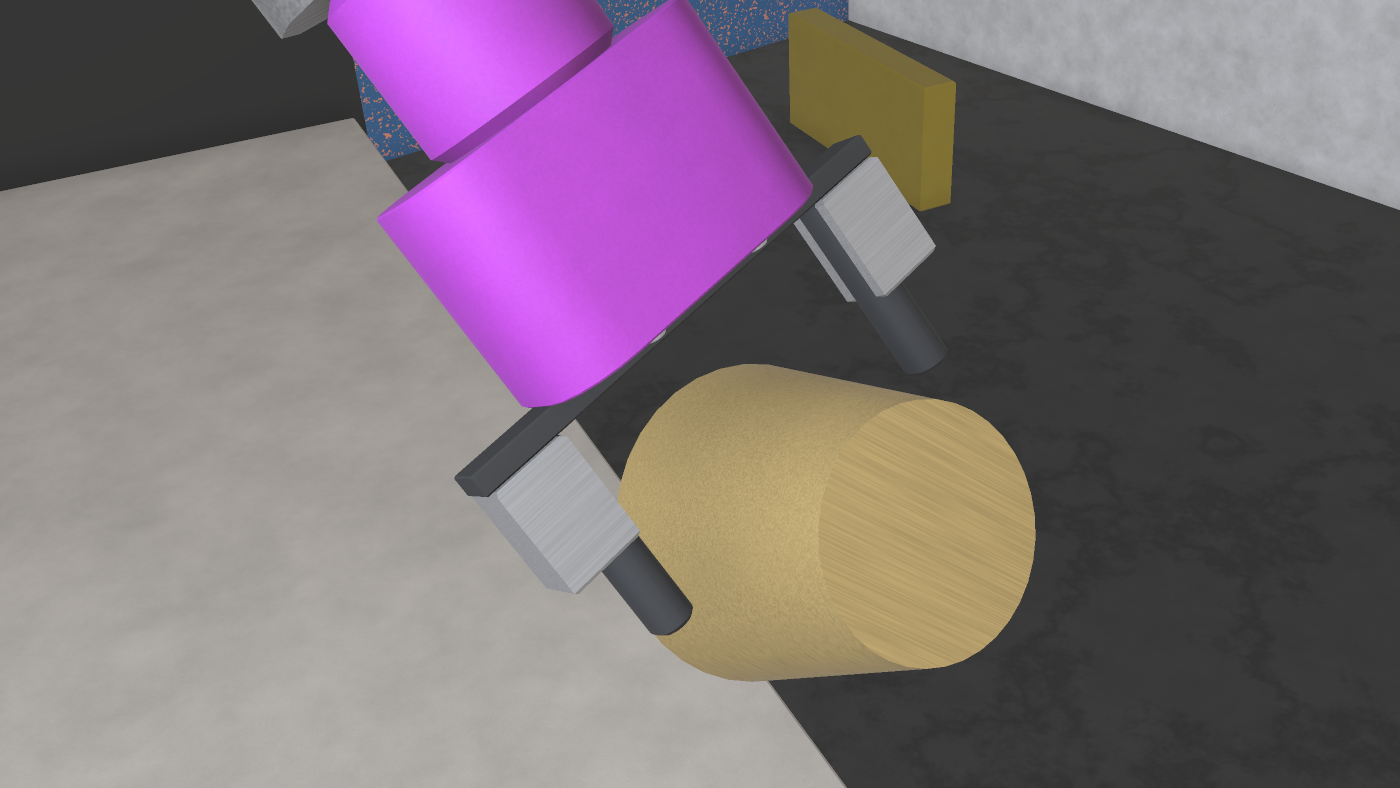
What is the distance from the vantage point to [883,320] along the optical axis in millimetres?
360

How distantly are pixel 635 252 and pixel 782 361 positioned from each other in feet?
7.226

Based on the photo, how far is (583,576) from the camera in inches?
12.28

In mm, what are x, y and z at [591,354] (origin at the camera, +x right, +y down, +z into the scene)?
(-23, -8, 300)

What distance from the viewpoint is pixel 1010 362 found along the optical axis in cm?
245.8

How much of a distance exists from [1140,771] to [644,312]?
154.9cm

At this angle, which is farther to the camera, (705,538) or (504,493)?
(705,538)

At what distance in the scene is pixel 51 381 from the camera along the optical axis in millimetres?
1091

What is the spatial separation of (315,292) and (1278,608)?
136.5 centimetres

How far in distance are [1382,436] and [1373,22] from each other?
99.7 cm

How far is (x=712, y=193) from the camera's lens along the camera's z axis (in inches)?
12.33

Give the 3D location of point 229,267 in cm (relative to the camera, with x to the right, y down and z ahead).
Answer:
(-41.2, -11.1, 123.9)

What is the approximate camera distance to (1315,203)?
2912 millimetres

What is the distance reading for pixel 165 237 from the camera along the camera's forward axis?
1297mm

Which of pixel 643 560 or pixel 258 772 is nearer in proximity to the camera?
pixel 643 560

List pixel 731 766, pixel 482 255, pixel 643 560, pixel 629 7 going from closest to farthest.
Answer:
1. pixel 482 255
2. pixel 643 560
3. pixel 731 766
4. pixel 629 7

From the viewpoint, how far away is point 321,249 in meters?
1.259

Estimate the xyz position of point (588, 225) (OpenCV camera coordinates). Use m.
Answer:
(-0.024, -0.036, 0.299)

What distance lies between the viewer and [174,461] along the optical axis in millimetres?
990

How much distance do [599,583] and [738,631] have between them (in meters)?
0.523

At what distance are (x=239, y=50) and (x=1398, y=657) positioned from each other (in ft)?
5.163

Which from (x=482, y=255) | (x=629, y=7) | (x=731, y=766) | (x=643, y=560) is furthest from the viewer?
(x=629, y=7)

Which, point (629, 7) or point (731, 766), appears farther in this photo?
point (629, 7)
